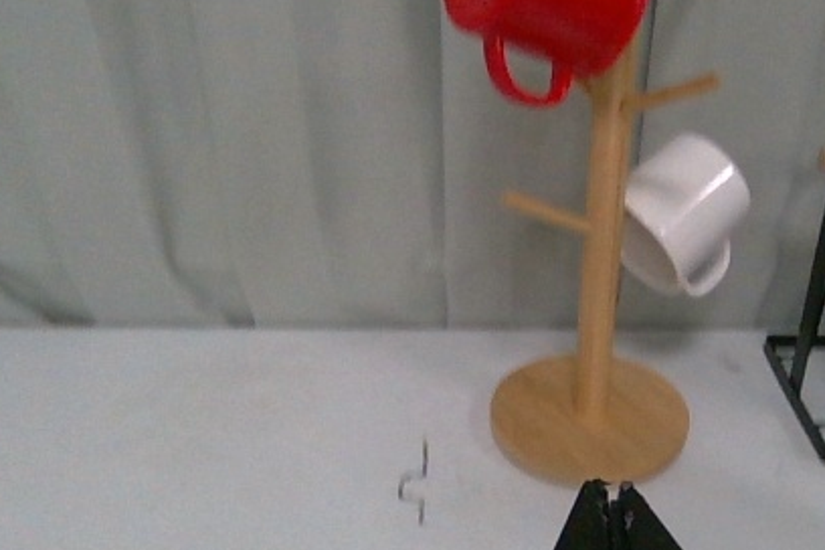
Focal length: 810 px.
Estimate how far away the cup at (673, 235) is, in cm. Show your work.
True span ≈ 9.2 cm
Endpoints: (655, 290), (706, 139)
Apparent span = √((706 − 655)² + (290 − 139)²) = 159 px
Distance from the camera = focal length × true span / apparent span = 810 × 9.2 / 159 = 46.9 cm
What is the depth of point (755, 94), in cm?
49.5
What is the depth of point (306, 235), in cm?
55.3
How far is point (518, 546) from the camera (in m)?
0.439
